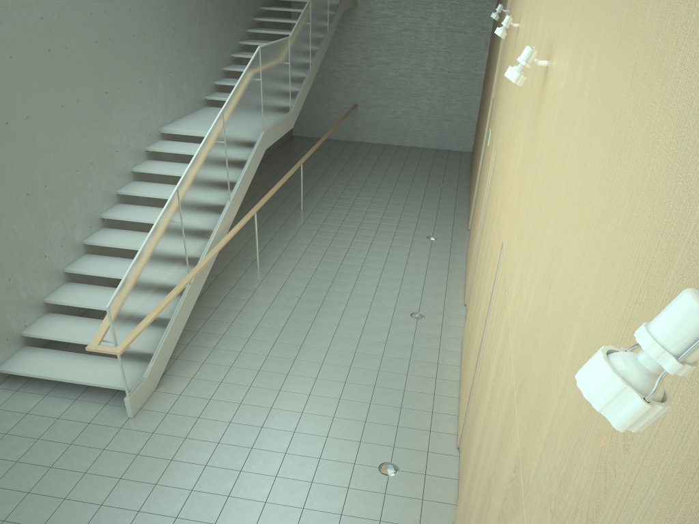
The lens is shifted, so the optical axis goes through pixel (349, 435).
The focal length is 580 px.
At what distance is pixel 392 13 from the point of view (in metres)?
13.3

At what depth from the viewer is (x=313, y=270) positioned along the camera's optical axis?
28.2 feet

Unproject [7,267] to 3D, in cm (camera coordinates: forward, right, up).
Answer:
(585, -345, 170)

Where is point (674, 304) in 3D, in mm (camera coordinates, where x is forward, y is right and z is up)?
(701, 393, 158)

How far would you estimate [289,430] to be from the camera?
5.62 metres

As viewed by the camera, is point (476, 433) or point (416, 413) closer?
point (476, 433)

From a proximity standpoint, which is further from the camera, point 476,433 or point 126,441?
point 126,441

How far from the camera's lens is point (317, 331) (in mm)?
7163

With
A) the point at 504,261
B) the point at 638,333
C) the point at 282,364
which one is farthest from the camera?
the point at 282,364

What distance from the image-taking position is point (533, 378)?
225 cm

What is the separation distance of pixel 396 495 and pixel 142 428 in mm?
2515

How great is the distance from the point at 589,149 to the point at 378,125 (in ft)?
48.2

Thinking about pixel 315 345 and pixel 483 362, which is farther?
pixel 315 345

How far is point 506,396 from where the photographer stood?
9.48 feet

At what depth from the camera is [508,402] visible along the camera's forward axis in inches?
109

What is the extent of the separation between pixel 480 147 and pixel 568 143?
8837mm

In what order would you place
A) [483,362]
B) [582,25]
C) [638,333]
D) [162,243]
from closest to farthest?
[638,333] → [582,25] → [483,362] → [162,243]

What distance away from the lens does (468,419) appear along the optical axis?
200 inches

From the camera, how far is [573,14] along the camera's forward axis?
102 inches

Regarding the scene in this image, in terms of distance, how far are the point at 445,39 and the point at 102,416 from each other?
12.8m

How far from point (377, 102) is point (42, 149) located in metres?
10.7

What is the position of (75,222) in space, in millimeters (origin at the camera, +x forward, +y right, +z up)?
(6819, -3223, 2511)

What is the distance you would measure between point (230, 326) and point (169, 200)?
5.69 ft
